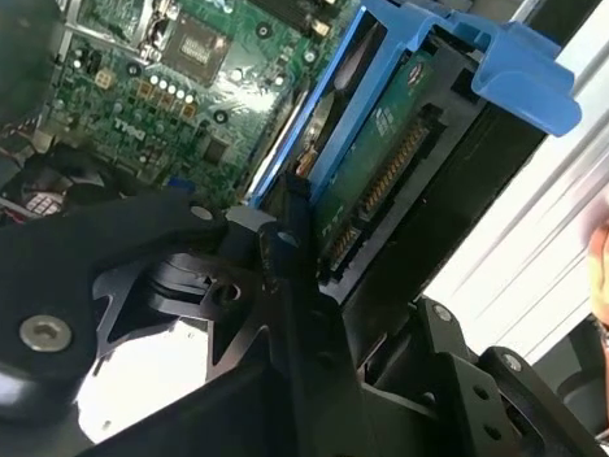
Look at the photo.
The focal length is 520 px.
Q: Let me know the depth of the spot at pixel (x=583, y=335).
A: Roughly 32 inches from the viewpoint.
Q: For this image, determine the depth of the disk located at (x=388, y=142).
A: Roughly 5 inches.
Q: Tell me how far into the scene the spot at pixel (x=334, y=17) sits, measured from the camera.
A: Somewhere near 15 inches.
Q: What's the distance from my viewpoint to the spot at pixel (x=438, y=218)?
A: Estimated at 5 inches.
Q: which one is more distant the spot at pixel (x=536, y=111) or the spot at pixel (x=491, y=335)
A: Looks like the spot at pixel (x=491, y=335).
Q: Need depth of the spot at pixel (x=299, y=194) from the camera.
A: Somewhere near 6 inches.
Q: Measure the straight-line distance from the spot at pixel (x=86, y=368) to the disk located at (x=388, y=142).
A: ~3 inches
